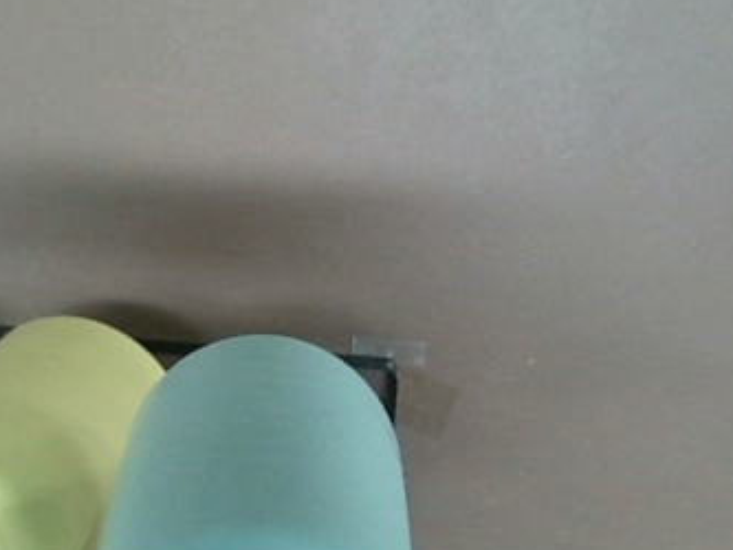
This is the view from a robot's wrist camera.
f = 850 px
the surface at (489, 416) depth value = 0.355 m.
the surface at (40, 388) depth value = 0.222 m.
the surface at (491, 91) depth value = 0.329 m.
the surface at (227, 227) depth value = 0.337 m.
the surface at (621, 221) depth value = 0.339 m.
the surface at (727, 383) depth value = 0.354 m.
